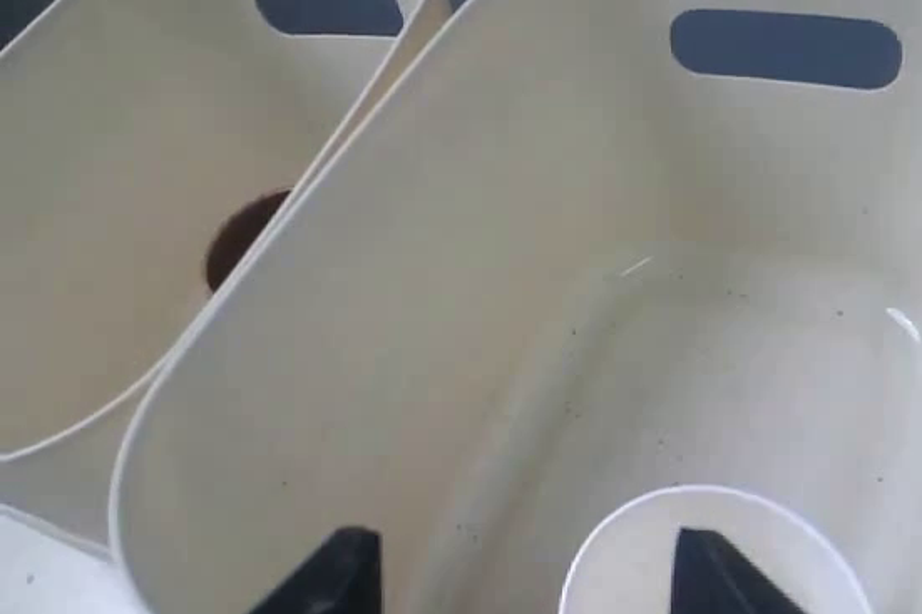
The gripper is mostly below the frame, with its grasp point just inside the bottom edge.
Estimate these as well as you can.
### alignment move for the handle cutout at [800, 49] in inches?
The move is 3.5 inches to the right and 2.9 inches up.

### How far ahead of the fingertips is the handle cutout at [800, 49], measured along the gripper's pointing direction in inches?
7.2 inches ahead.

